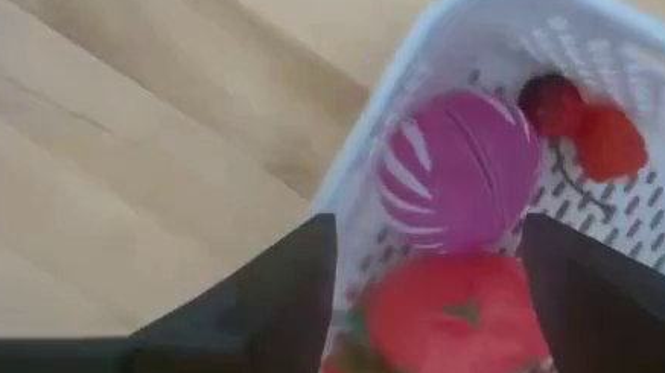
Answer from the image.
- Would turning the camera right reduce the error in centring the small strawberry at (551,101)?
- Yes.
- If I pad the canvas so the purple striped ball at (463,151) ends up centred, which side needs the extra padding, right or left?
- Right.
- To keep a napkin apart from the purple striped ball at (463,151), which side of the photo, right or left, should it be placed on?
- Left.
